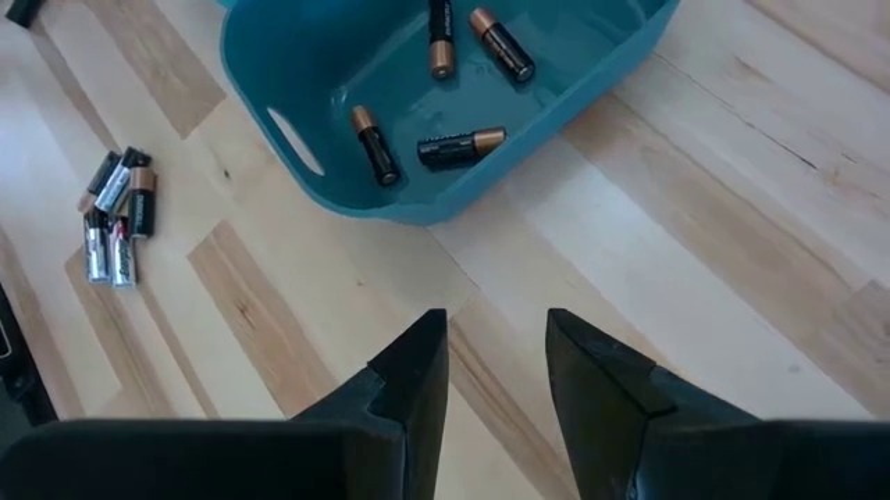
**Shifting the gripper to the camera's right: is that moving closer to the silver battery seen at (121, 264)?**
no

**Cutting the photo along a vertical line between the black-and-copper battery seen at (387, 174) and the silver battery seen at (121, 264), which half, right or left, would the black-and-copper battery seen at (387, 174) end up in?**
right

